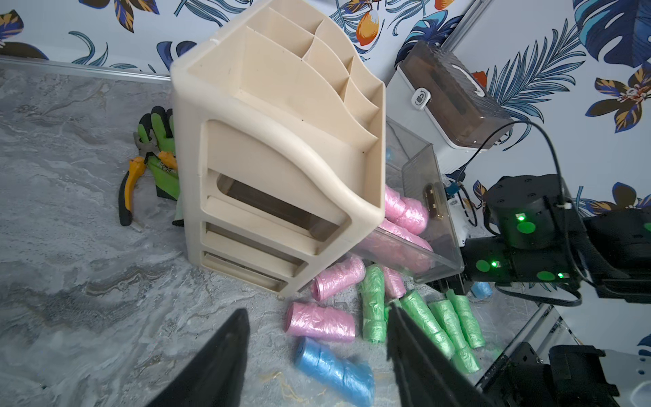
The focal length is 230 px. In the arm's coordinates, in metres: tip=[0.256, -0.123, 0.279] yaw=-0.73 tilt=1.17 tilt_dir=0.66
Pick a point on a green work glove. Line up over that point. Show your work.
Green work glove: pixel (161, 168)
Where the gripper would land: (237, 361)
Gap right in the picture ≈ -0.172 m
Gap up in the picture ≈ 0.236 m
Picture right, in the arm's axes = (cos(yaw), sin(yaw)) = (cos(-0.73), sin(-0.73)) = (0.745, -0.667)
Picture up, in the arm's axes = (-sin(yaw), cos(yaw)) = (0.667, 0.745)
Move = gap right × picture right + gap up × picture up = -0.172 × (0.745, -0.667) + 0.236 × (0.667, 0.745) = (0.029, 0.291) m
New position = tip + move = (0.256, -0.123) + (0.029, 0.291) = (0.285, 0.168) m
Length of the move = √(0.029² + 0.291²) = 0.292 m
Lined up before the move (within 0.02 m)? 0.292 ≥ 0.02, so no
